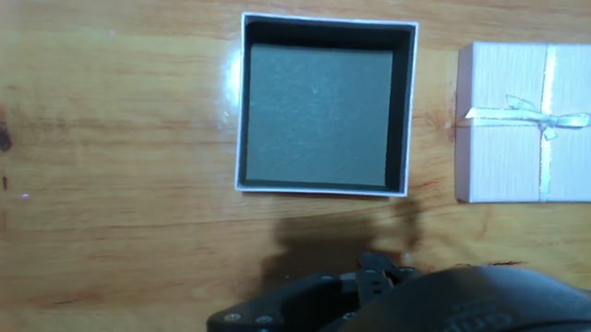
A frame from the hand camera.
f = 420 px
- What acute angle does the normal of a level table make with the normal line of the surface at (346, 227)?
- 0 deg.
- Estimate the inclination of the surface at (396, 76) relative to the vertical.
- 1 deg.
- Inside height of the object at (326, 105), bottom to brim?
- 6.8 cm.
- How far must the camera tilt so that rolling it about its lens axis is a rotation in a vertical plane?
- 86 deg.
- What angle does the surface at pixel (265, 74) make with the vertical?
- 89 deg.
